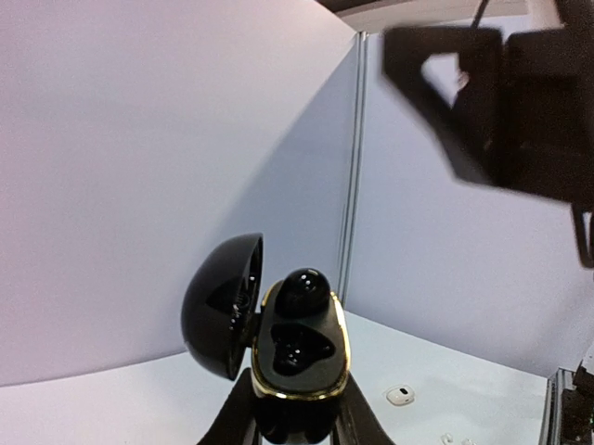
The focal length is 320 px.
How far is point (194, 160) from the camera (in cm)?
61.7
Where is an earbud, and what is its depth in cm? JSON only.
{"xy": [303, 294], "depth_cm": 7.8}
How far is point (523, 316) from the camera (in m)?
0.647
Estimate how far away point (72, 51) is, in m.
0.397
